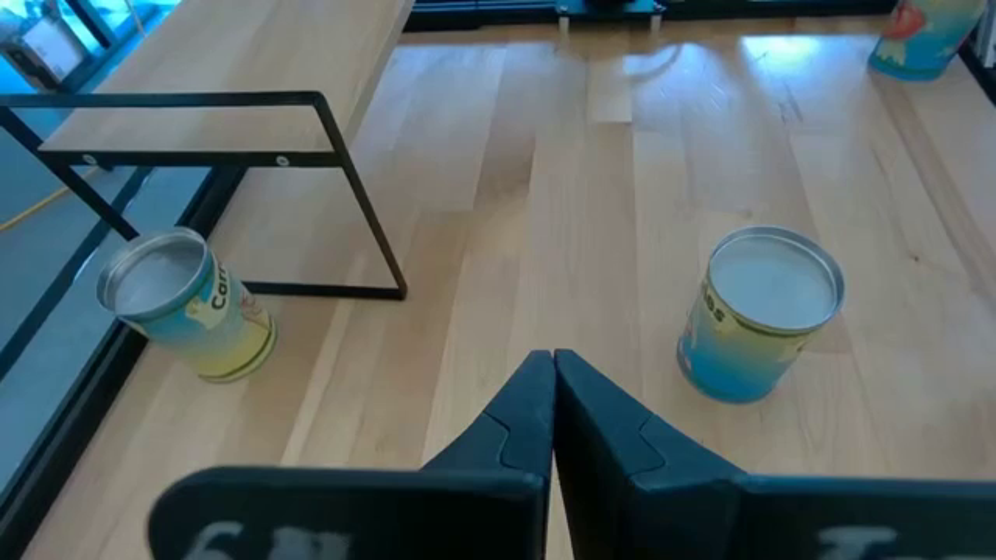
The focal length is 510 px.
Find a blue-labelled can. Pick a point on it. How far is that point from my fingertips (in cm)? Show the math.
Where the fingertips would meet: at (548, 373), depth ~ 11.0 cm
Blue-labelled can: at (769, 297), depth ~ 26.3 cm
Ahead = object depth - fingertip depth = 26.3 - 11.0 = 15.3 cm
Right of the fingertips ~ 13.0 cm
Down from the fingertips ~ -1.2 cm
Straight-line distance = sqrt(ahead**2 + right**2 + down**2) = sqrt(15.3**2 + 13.0**2 + (-1.2)**2) = 20.1 cm
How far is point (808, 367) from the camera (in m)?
0.335
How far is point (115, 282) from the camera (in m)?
0.308
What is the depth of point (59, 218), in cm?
176.0
